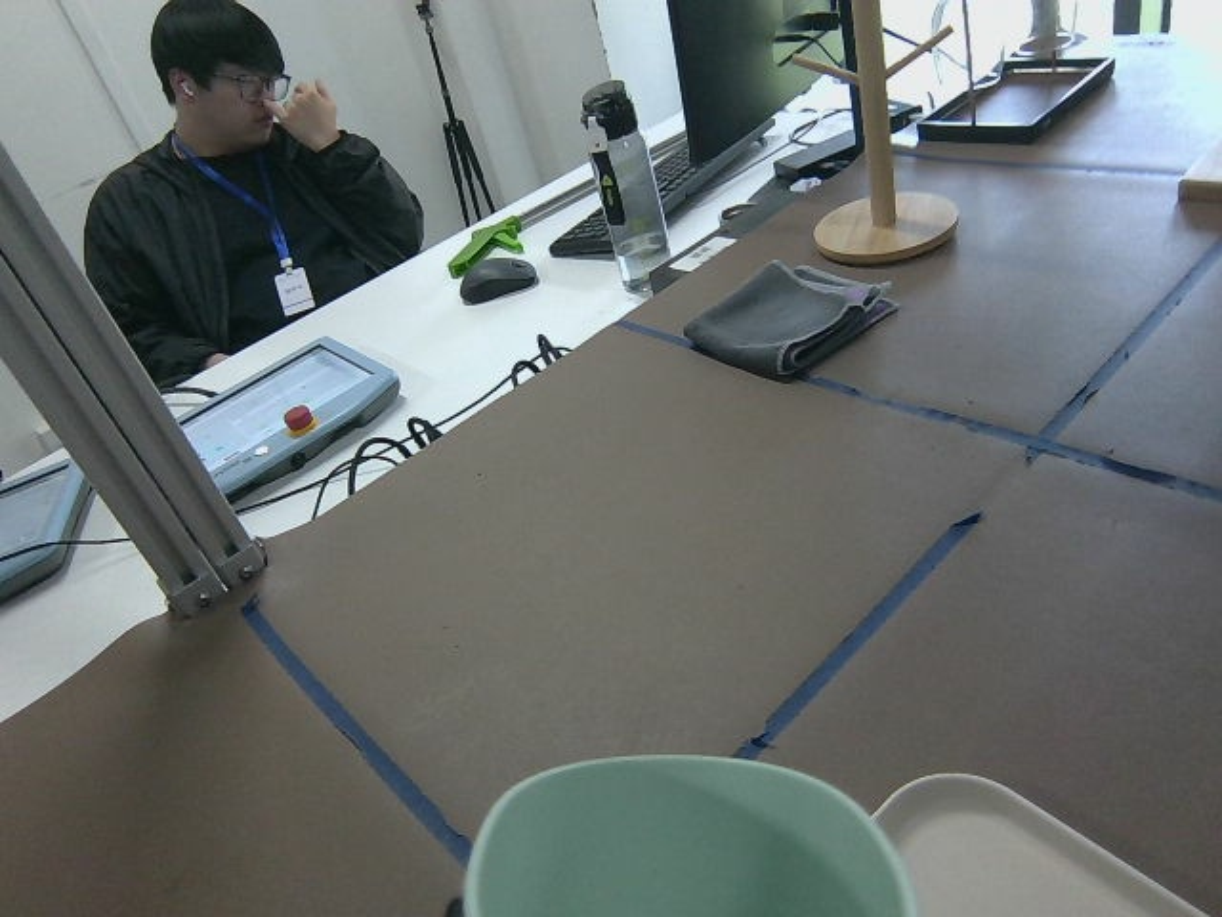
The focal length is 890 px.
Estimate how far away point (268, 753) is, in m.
0.50
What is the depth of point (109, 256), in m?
1.54
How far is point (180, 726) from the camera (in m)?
0.53
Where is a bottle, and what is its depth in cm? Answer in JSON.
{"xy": [621, 163], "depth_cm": 101.5}
